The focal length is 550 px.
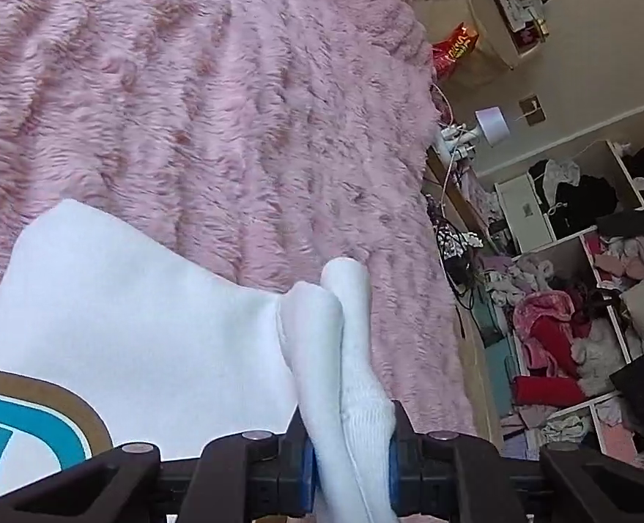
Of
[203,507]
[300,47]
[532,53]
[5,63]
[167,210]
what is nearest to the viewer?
[203,507]

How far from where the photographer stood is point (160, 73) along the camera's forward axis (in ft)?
1.40

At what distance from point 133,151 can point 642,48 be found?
2517mm

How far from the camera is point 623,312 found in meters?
1.98

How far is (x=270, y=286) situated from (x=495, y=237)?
7.558 ft

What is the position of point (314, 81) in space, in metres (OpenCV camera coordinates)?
(-0.013, -0.277, 0.814)

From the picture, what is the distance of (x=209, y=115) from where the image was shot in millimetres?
467

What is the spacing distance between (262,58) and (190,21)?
13.6 centimetres

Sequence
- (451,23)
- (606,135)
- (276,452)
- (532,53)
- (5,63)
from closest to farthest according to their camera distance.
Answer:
(276,452) → (5,63) → (451,23) → (532,53) → (606,135)

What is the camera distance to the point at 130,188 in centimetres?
33.8

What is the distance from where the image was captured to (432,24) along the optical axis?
171.3cm

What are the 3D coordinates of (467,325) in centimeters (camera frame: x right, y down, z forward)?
(34.0, 14.9, 124.5)

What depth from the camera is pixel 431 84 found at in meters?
1.45

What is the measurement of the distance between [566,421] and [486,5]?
63.01 inches

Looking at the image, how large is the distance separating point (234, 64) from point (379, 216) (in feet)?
1.07

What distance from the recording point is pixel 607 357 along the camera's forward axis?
1970 millimetres

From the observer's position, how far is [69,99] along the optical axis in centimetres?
31.5

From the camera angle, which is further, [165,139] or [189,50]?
[189,50]

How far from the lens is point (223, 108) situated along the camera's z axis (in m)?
0.49

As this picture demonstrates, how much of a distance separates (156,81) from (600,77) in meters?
2.41

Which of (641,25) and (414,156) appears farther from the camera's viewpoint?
(641,25)

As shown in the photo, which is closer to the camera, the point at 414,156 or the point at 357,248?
the point at 357,248

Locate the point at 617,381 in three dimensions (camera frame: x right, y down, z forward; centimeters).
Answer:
(109.3, 43.9, 179.2)
